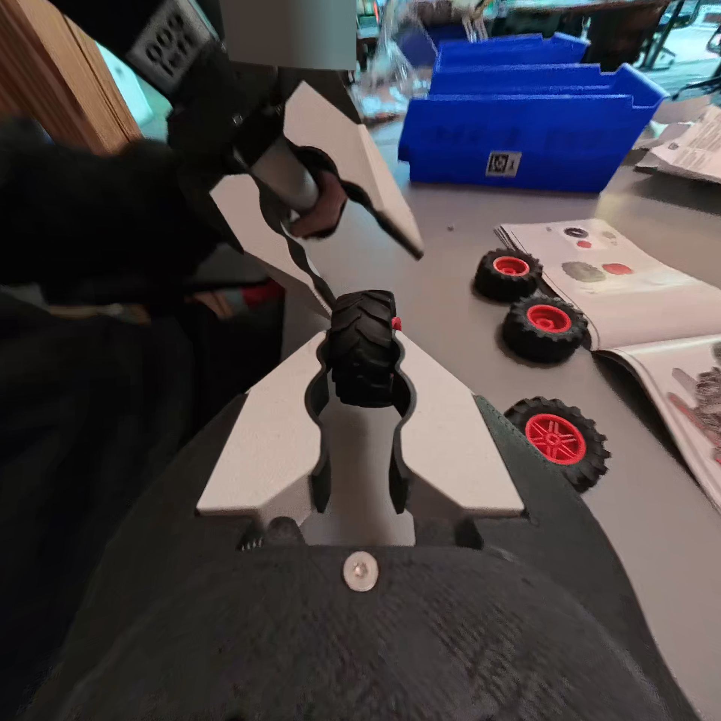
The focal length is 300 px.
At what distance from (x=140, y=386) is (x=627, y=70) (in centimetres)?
72.0

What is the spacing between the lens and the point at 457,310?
27.7 centimetres

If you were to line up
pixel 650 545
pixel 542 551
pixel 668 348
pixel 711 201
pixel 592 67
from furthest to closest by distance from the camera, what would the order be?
pixel 592 67 > pixel 711 201 > pixel 668 348 > pixel 650 545 > pixel 542 551

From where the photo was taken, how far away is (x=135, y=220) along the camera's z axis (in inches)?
10.95

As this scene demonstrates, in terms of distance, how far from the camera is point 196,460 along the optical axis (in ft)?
0.24

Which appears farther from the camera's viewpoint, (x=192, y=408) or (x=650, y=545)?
(x=192, y=408)

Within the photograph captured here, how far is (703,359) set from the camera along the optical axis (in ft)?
0.67

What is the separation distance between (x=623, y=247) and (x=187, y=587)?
0.44 metres

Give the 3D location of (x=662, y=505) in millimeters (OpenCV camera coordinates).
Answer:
(167, 80, 168)

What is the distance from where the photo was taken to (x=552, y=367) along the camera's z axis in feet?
0.76

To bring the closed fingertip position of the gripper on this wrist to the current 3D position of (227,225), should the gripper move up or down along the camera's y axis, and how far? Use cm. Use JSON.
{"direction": "up", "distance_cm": 5.6}

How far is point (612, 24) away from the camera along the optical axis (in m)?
2.37

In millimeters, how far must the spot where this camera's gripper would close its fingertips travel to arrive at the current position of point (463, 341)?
132

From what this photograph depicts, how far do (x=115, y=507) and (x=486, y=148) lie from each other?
1.781ft

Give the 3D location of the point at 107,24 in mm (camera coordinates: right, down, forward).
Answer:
(-104, -138, 124)

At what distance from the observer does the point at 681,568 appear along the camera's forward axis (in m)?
0.15

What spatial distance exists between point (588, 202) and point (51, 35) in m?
0.81

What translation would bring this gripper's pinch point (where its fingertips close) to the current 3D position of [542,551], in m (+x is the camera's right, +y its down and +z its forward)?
(0.034, 0.050, -0.097)

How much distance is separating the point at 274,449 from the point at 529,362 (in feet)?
0.73

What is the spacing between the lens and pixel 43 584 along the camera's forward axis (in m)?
0.16

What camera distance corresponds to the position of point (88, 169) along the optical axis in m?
0.26

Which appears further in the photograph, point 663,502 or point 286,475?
point 663,502

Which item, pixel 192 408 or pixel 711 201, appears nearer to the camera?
pixel 192 408

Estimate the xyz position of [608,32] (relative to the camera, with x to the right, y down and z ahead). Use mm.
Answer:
(1973, -2613, 2410)

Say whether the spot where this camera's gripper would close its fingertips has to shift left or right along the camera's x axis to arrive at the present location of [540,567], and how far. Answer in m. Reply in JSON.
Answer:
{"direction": "right", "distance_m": 0.032}

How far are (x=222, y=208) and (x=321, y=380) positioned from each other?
0.12m

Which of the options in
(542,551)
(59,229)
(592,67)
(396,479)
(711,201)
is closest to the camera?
(542,551)
